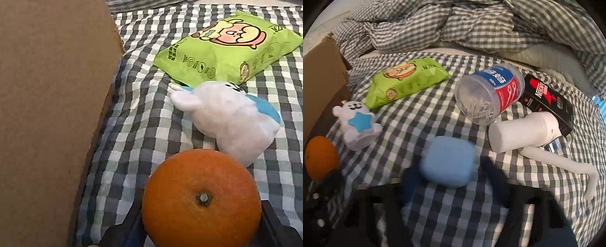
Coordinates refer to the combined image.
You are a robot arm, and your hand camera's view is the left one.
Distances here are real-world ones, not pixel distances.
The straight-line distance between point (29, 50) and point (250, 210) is 119 mm.
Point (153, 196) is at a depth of 96 mm.
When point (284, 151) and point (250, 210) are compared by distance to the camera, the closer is point (250, 210).
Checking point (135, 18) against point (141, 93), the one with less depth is point (141, 93).
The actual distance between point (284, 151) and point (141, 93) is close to 135 mm.
